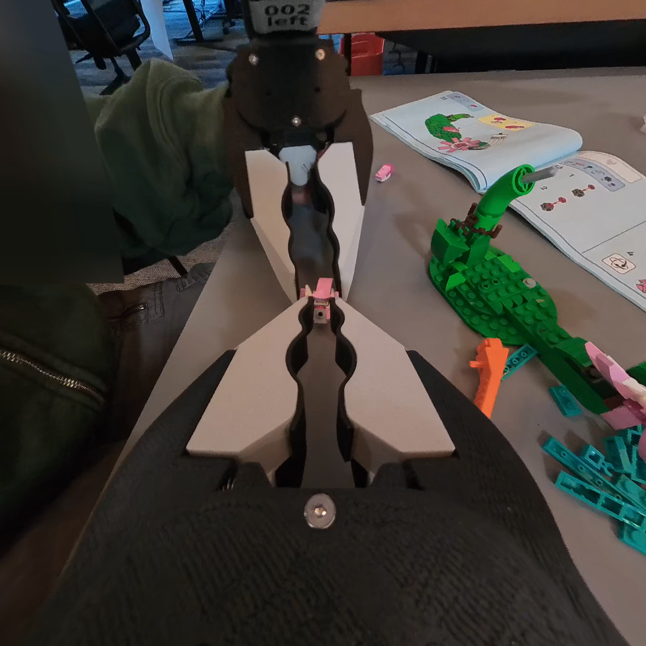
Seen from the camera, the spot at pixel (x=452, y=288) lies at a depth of 8 in.
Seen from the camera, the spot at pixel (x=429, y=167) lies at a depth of 11 in.
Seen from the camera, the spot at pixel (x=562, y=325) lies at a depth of 7 in.
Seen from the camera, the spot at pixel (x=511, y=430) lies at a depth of 6 in.
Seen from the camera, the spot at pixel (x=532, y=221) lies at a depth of 9 in.
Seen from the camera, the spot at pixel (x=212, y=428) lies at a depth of 3 in.
